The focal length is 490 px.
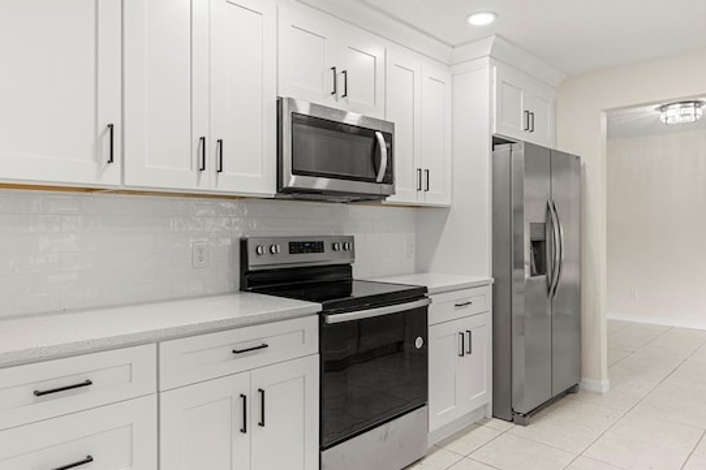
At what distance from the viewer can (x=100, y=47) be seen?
1.78 m

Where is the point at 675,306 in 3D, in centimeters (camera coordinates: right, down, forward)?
(409, 91, 621)

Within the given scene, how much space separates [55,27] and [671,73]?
148 inches

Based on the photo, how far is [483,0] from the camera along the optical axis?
2642mm

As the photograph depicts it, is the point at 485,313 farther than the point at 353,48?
Yes

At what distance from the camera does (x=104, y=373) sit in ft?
5.04

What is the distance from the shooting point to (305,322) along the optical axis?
210 centimetres

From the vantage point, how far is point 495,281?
10.8ft

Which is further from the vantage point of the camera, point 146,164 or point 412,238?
point 412,238

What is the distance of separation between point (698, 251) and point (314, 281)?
5.50 m

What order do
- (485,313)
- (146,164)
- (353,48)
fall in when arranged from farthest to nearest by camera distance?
(485,313) → (353,48) → (146,164)

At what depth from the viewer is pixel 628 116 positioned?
5.18 meters

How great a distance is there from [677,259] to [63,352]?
268 inches

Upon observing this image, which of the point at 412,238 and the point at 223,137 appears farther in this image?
the point at 412,238

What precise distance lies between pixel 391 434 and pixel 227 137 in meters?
1.64

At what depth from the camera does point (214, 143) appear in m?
2.11

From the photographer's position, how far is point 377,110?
2.85 metres

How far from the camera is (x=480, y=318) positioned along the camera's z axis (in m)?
3.19

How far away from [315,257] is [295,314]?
0.77 m

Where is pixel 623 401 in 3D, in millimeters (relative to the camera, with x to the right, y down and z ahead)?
(1968, 1213, 3581)

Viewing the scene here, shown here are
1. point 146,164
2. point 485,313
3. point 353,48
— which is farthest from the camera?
point 485,313

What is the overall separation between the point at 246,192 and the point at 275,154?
24 centimetres

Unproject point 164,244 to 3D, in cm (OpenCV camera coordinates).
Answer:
(-86, 4, 227)
